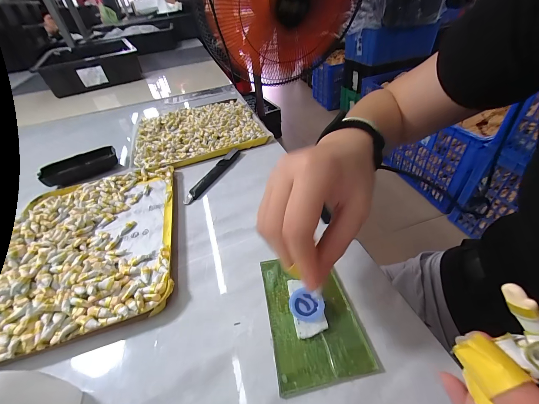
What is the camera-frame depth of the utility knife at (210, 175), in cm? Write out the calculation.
Opposite edges: (238, 149), (184, 204)
True span parallel to the image plane ≈ 11.5 cm
Span in pixels = √((238 − 184)² + (204 − 149)²) = 77 px
Focal length ≈ 240 px
Depth = focal length × true span ÷ span in pixels = 240 × 11.5 ÷ 77 = 35.8 cm
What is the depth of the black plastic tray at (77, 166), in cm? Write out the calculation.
Opposite edges: (39, 181), (116, 154)
True span parallel to the image plane ≈ 13.7 cm
Span in pixels = √((116 − 39)² + (181 − 154)²) = 82 px
Depth = focal length × true span ÷ span in pixels = 240 × 13.7 ÷ 82 = 40.1 cm
